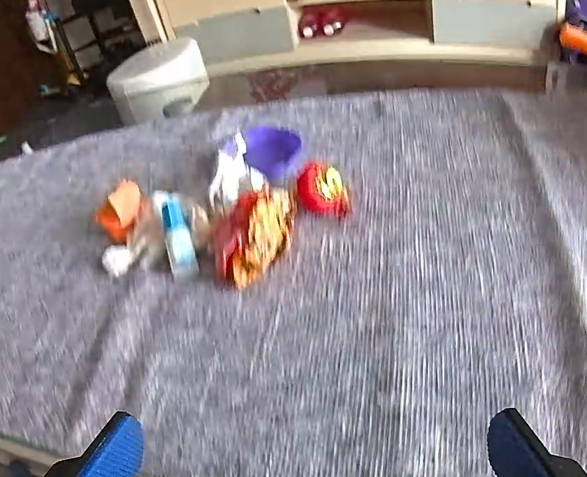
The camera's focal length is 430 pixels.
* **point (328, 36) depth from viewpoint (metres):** 1.523
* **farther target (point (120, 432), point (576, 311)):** point (576, 311)
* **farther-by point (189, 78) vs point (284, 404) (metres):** 1.115
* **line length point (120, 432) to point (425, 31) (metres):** 1.676
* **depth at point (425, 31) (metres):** 1.440
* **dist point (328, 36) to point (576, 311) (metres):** 1.546
